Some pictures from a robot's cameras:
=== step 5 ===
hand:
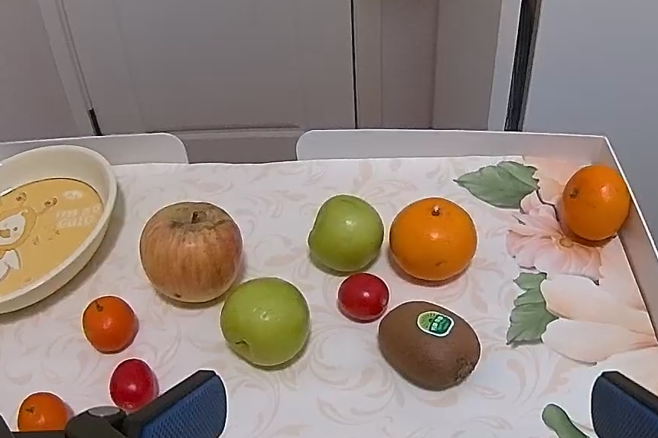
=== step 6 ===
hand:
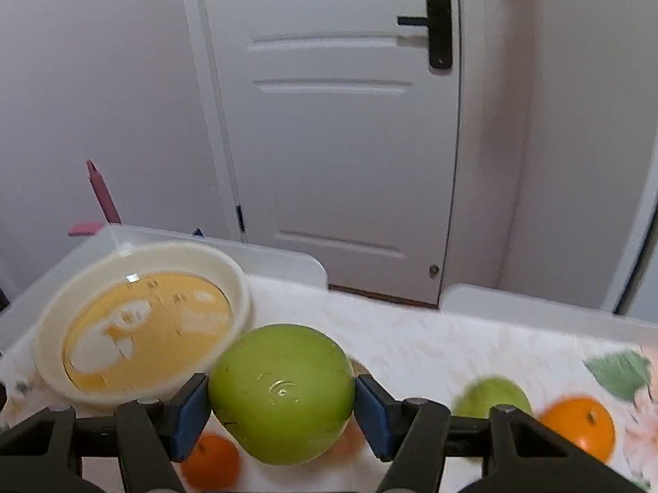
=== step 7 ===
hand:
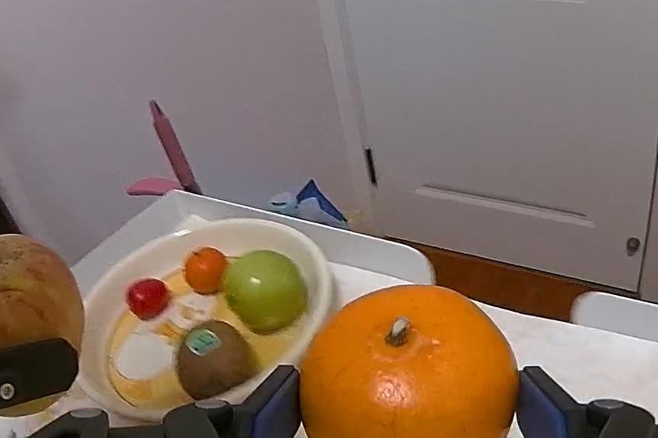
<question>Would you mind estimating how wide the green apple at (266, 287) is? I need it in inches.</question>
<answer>2.3 inches</answer>
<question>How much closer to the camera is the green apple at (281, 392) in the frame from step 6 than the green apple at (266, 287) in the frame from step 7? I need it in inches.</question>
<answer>9.9 inches</answer>
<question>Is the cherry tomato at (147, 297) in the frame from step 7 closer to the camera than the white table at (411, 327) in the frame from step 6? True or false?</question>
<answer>False</answer>
